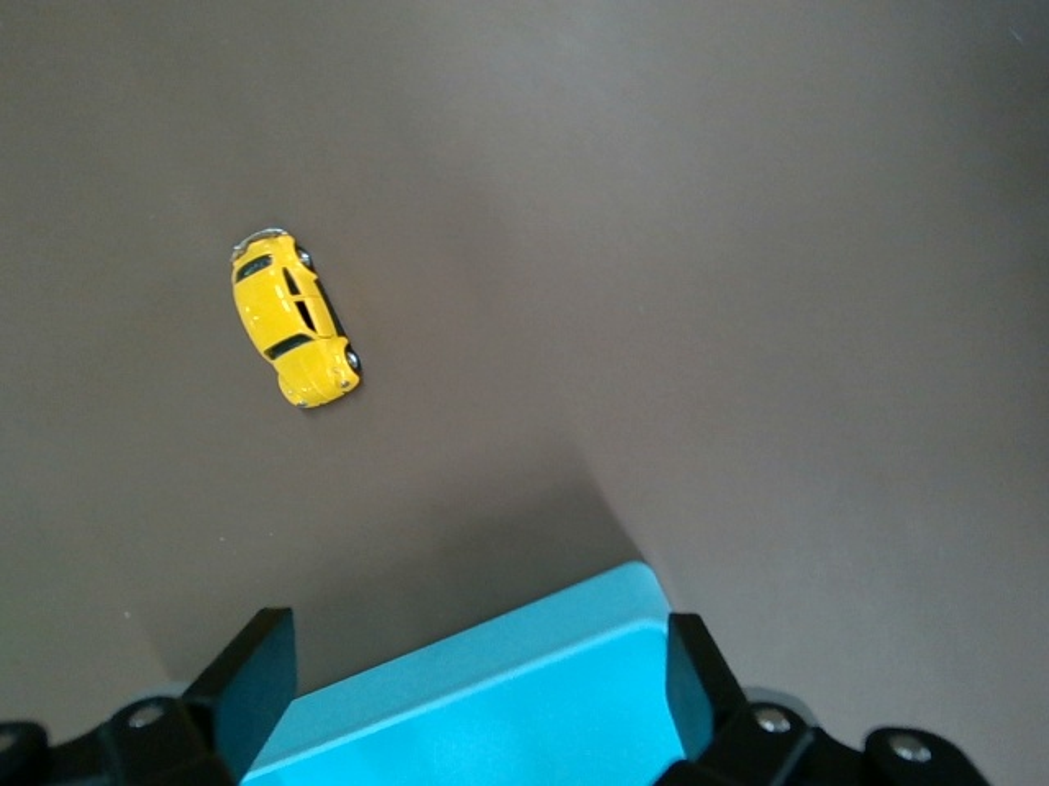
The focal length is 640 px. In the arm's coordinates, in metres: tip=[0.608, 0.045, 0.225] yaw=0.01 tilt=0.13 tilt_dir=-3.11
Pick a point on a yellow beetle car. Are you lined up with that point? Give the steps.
Yellow beetle car: at (286, 311)
Where the gripper would land: (557, 449)
Gap right in the image ≈ -0.151 m
Gap up in the image ≈ 0.085 m
Image right, in the arm's axes = (cos(yaw), sin(yaw)) = (cos(0.01), sin(0.01)) = (1.000, 0.010)
Image up, in the arm's axes = (-sin(yaw), cos(yaw)) = (-0.010, 1.000)
Move = gap right × image right + gap up × image up = -0.151 × (1.000, 0.010) + 0.085 × (-0.010, 1.000) = (-0.152, 0.083) m
Target = tip + move = (0.608, 0.045) + (-0.152, 0.083) = (0.456, 0.128) m
Length of the move = √((-0.152)² + 0.083²) = 0.173 m
Lined up (within 0.02 m)? 0.173 ≥ 0.02, so no
